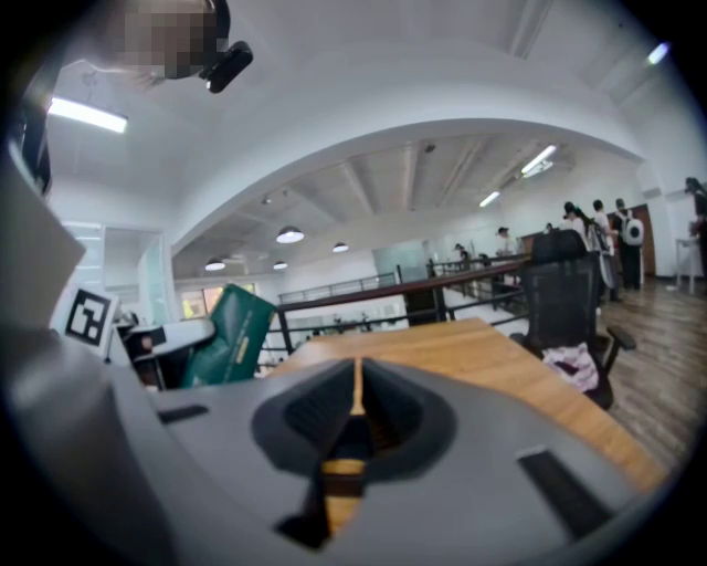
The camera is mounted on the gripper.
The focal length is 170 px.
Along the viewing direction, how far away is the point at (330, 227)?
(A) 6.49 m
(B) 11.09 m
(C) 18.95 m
A
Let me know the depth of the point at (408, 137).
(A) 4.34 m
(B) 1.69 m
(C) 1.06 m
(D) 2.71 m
C
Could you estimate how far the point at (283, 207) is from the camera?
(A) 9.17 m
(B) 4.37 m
B
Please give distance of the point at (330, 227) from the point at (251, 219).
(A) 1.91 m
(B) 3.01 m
B
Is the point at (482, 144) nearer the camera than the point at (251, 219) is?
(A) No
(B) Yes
B
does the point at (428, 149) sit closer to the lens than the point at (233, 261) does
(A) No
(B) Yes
B
